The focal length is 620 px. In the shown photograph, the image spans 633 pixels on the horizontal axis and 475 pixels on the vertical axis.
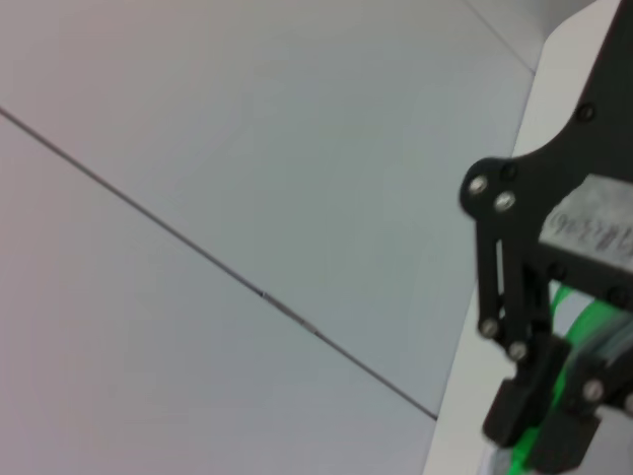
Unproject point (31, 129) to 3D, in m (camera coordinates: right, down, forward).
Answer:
(-0.157, -0.060, 0.345)

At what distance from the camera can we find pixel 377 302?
453 mm

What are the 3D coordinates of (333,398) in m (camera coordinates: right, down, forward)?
(0.011, 0.108, 0.417)

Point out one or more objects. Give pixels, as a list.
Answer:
- zipper (588, 326)

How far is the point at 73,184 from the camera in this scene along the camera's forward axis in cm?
35.1

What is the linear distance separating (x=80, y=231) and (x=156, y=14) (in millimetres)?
151

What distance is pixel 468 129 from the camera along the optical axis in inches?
21.73

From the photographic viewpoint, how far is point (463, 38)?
1.877ft

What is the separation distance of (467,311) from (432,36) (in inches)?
9.52

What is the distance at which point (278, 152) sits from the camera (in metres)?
0.431

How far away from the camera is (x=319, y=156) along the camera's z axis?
450 millimetres

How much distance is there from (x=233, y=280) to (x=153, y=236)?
0.189ft

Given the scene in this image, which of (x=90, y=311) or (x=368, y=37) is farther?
(x=368, y=37)

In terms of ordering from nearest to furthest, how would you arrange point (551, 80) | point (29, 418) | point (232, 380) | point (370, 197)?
point (29, 418) < point (232, 380) < point (370, 197) < point (551, 80)

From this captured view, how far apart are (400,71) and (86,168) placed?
275 mm

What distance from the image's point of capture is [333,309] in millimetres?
430

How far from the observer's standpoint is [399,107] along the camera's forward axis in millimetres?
507

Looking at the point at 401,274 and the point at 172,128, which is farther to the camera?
the point at 401,274
